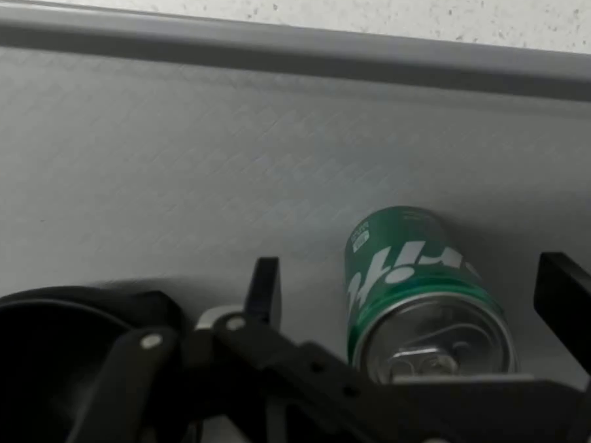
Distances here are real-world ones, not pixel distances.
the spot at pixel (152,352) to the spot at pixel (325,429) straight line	0.042 m
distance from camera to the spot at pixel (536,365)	0.267 m
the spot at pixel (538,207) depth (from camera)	0.243 m
